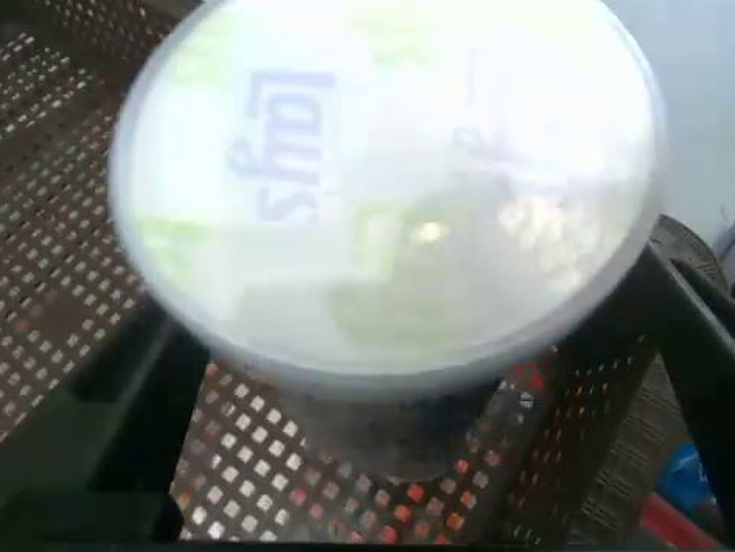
1. Between the spot at (53, 59) and the lid located at (392, 182), how far is it in cm? Just the number.
41.7
2. Between the spot at (627, 387) and the spot at (532, 126), how far is it in cm? Just the number.
16.2
3. Between the spot at (473, 164) and the spot at (571, 268), how far is it in cm? Just the number.
1.8
4. Between the spot at (103, 454) and the spot at (6, 196), how far is it in cm? Just the number.
33.5
5. If I'm looking through this camera, how far away is the spot at (53, 59) in cm? Just the number.
38.3
6. I'd like to know which is nearer the camera: the lid located at (392, 182) or the spot at (6, 196).
lid located at (392, 182)
7. Compute the depth of the spot at (473, 164) in camera coordinates. Measure in cm. Just the number.
6.6
